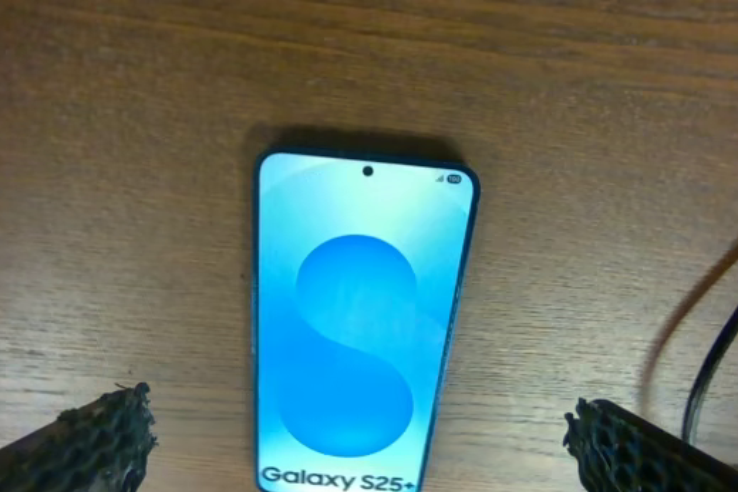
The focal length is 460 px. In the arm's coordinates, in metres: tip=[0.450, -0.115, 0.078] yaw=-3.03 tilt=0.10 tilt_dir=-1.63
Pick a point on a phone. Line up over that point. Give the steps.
Phone: pixel (364, 219)
Where the gripper would land: (364, 276)
Gap right in the picture ~ 0.000 m
Gap up in the picture ~ 0.021 m
Picture right, in the arm's axes = (cos(yaw), sin(yaw)) = (cos(-3.03), sin(-3.03)) = (-0.994, -0.111)
Picture up, in the arm's axes = (-sin(yaw), cos(yaw)) = (0.111, -0.994)
Move = gap right * picture right + gap up * picture up = 0.000 * (-0.994, -0.111) + 0.021 * (0.111, -0.994) = (0.002, -0.021) m
New position = tip + move = (0.450, -0.115) + (0.002, -0.021) = (0.452, -0.136) m
Distance to move = sqrt(0.002**2 + (-0.021)**2) = 0.021 m
Lined up before the move (within 0.02 m)? 0.021 >= 0.02, so no
